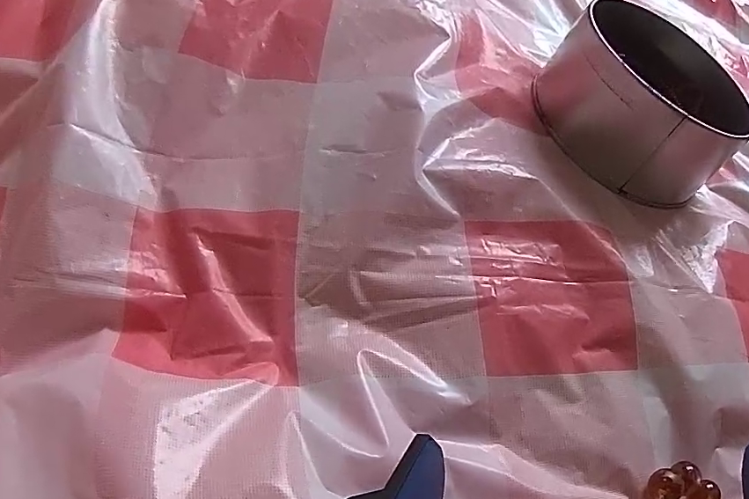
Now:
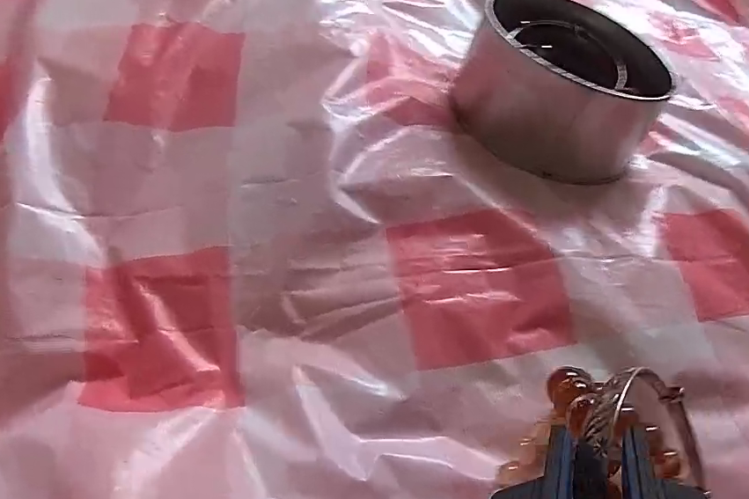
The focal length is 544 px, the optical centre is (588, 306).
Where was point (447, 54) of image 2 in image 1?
[532, 49]
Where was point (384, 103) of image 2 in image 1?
[472, 90]
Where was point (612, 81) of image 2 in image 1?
[698, 110]
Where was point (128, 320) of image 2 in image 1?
[177, 273]
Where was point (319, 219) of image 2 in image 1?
[398, 200]
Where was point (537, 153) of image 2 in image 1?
[616, 170]
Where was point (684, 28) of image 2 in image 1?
out of view
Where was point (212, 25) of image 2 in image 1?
out of view
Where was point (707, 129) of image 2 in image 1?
out of view
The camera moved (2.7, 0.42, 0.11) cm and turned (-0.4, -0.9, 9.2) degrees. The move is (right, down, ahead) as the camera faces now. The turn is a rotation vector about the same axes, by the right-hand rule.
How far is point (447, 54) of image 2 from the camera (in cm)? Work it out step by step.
Match in image 1: (532, 49)
Lens distortion: too large to triangulate
Depth ≈ 23.9 cm
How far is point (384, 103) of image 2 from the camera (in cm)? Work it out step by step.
Match in image 1: (472, 90)
Lens distortion: too large to triangulate
Depth ≈ 19.7 cm
